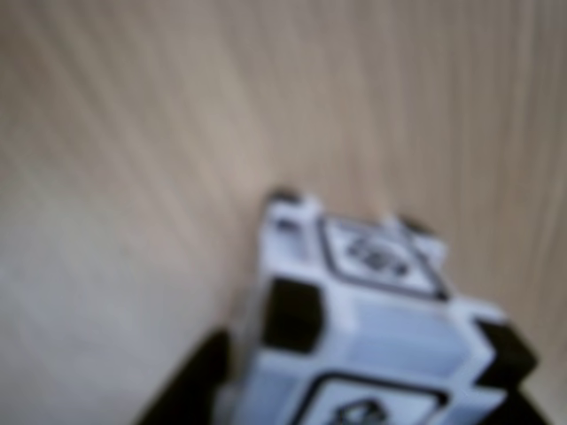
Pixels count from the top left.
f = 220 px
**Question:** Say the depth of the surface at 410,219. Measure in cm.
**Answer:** ~9.2 centimetres.

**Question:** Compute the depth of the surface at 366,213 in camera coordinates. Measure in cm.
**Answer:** ~8.9 centimetres.

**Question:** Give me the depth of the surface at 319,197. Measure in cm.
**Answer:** ~8.5 centimetres.

